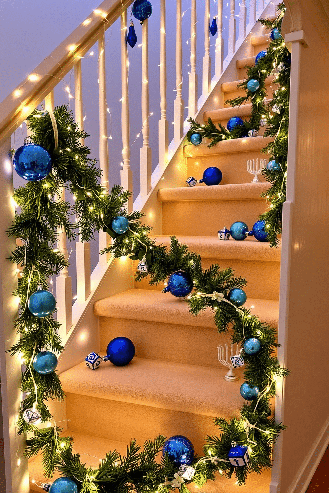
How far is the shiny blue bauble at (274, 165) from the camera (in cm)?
151.8
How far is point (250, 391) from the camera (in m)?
1.148
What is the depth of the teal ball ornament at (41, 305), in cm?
109.0
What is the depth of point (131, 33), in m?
1.688
